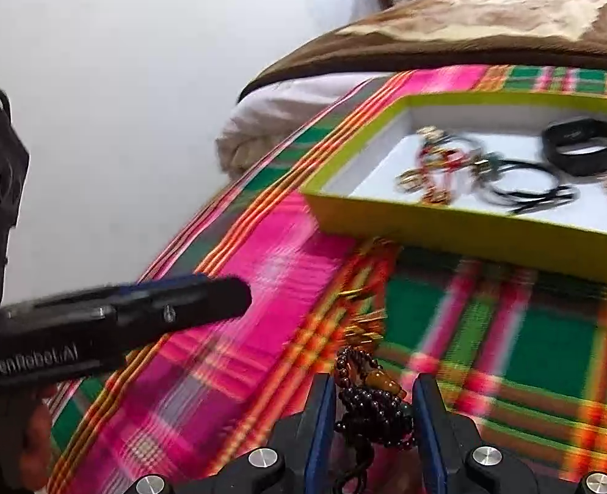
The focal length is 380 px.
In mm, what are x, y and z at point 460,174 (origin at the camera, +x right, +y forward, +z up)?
(102, 231, 50)

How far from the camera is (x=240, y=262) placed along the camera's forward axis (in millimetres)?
269

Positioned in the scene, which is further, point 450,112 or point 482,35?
point 482,35

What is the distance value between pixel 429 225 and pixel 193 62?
5.089 ft

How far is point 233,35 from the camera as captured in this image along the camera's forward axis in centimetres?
151.1

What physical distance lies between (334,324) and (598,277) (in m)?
0.131

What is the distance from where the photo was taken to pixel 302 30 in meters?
1.771

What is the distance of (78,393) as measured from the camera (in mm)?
248

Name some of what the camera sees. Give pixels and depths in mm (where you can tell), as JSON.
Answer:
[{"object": "black band", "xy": [583, 144]}, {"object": "tray", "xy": [557, 246], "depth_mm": 136}]

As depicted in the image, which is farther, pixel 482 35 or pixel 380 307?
pixel 482 35

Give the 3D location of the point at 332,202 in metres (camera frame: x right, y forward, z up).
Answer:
(0.017, 0.221, 0.026)

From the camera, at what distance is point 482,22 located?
757mm

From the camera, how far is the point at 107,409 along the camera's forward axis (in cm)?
21.8

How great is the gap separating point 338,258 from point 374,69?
1.734 ft

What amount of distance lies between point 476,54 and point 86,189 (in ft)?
4.206

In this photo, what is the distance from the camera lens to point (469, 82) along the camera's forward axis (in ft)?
1.156

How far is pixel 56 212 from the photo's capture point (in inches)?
44.82

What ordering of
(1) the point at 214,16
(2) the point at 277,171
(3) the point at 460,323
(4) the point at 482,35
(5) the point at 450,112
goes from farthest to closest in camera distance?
(1) the point at 214,16 > (4) the point at 482,35 > (2) the point at 277,171 > (5) the point at 450,112 > (3) the point at 460,323
